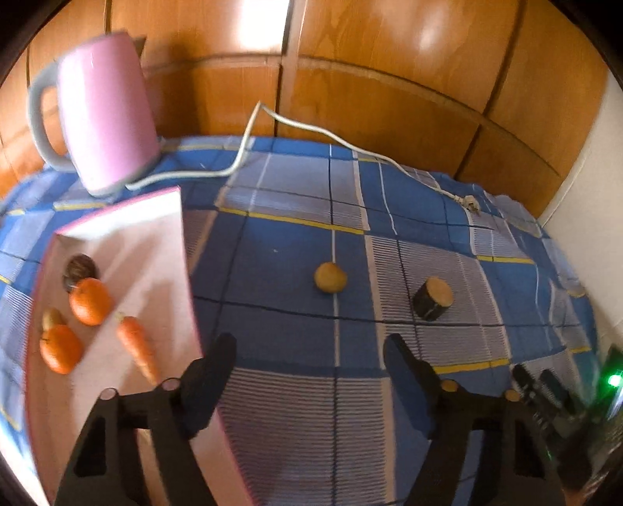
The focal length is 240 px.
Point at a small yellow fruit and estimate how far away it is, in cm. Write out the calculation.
Location: (330, 277)
Endpoints: (316, 268), (342, 289)
Apparent size = sqrt((342 - 316)^2 + (289 - 268)^2) = 33 px
True size: about 2.8 cm
Distance from the camera = focal length * true size / apparent size = 240 * 2.8 / 33 = 20.4 cm
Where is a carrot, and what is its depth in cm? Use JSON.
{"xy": [137, 346], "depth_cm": 12.9}
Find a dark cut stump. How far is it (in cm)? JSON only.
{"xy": [432, 298], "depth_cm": 19.0}
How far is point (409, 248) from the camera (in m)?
0.259
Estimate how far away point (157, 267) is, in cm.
18.4
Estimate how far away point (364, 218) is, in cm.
27.5
